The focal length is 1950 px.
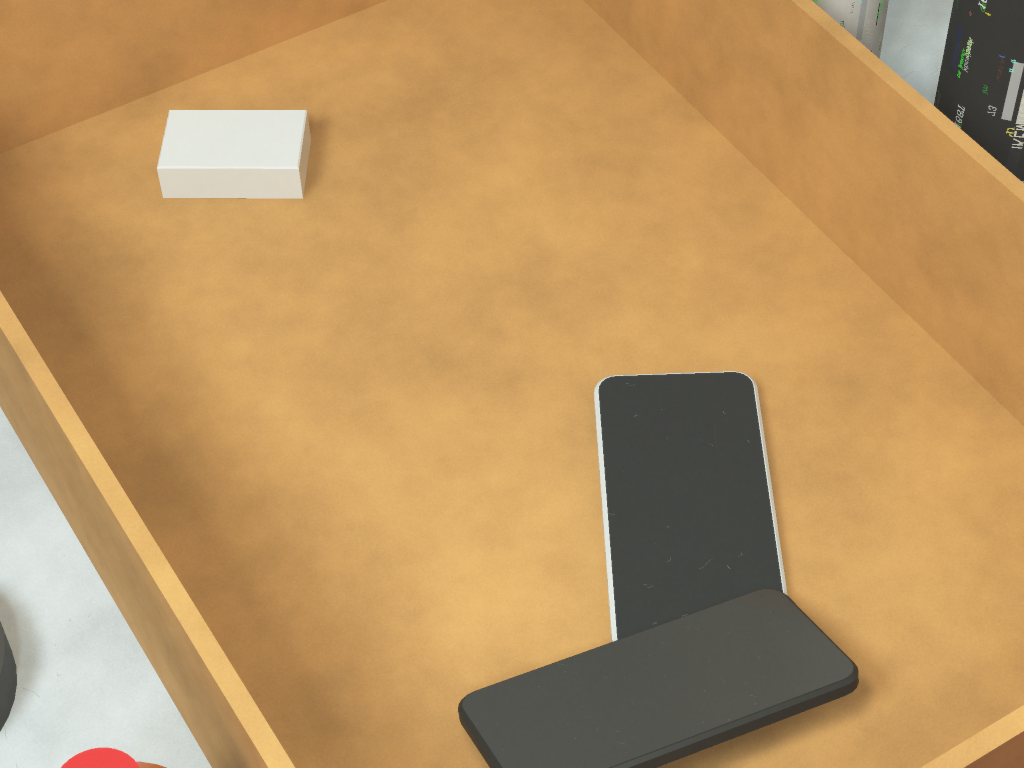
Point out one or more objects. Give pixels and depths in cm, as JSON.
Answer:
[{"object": "box", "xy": [234, 154], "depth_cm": 99.1}]

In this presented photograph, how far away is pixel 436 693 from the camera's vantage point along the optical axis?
0.808 m

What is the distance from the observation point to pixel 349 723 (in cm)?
80.0

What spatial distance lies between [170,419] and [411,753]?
21.3 centimetres

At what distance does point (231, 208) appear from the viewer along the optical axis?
998 mm

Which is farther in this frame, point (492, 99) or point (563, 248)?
point (492, 99)

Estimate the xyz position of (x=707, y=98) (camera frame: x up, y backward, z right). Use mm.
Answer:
(150, -1024, 102)

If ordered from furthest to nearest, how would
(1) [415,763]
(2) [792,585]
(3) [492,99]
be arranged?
1. (3) [492,99]
2. (2) [792,585]
3. (1) [415,763]

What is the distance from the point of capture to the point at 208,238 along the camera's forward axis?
984 millimetres

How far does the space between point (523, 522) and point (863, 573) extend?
0.150 metres

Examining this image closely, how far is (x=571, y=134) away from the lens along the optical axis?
102.9cm

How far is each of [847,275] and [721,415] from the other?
0.386 feet

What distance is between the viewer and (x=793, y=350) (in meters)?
0.927

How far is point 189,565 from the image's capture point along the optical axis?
0.853m

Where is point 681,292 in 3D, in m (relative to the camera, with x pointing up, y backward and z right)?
(0.045, -0.953, 0.083)

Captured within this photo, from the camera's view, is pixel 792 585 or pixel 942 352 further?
pixel 942 352

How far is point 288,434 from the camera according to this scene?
0.900 m

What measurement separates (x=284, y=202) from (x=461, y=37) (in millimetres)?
157
